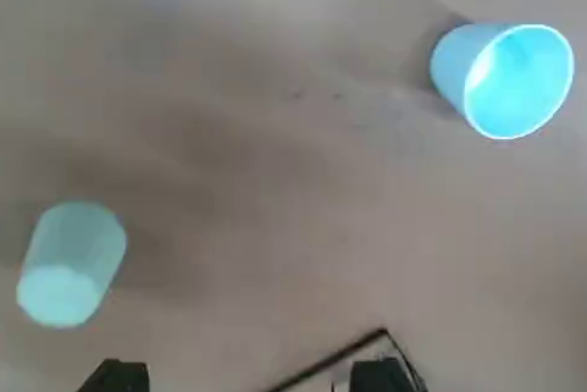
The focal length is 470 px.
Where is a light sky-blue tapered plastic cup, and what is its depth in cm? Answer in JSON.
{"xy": [503, 73], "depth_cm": 36.8}
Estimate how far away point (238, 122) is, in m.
0.381
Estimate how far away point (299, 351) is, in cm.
51.3
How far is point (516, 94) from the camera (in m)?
0.354
